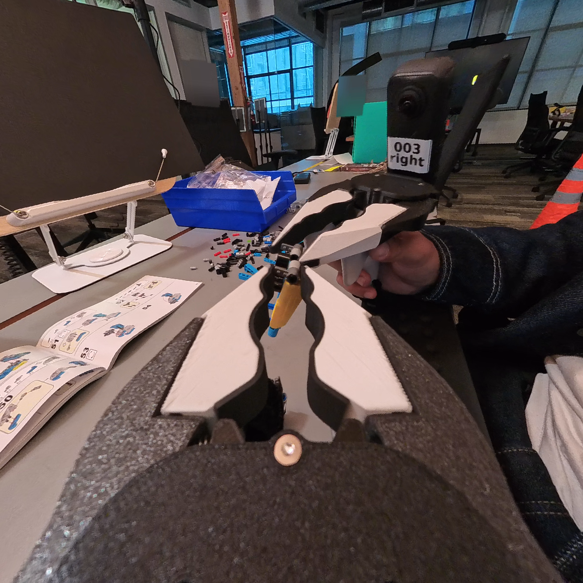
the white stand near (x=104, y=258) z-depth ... 50 cm
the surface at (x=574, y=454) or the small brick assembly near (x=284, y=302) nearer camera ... the small brick assembly near (x=284, y=302)
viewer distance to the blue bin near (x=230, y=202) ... 56 cm
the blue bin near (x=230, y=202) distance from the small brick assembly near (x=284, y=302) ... 48 cm
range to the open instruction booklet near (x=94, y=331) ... 31 cm
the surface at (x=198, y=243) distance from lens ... 56 cm
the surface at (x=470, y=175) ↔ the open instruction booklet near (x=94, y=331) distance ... 509 cm
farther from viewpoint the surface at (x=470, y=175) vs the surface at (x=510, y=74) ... the surface at (x=510, y=74)
